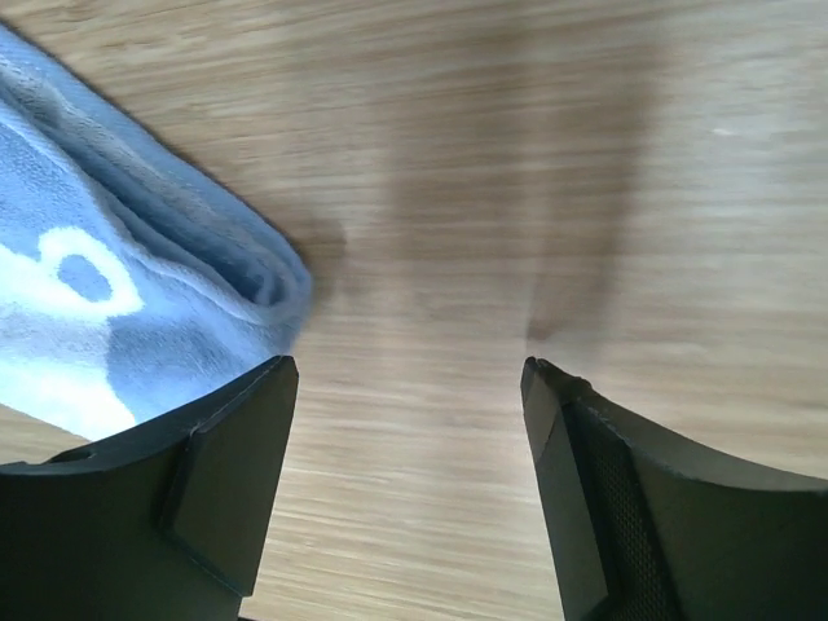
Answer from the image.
Seen from the wrist camera, the blue towel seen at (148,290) is offset from the fingertips by eighty-three millimetres to the left.
The remaining forward travel before the fingers are even with the blue towel is twenty-six millimetres.
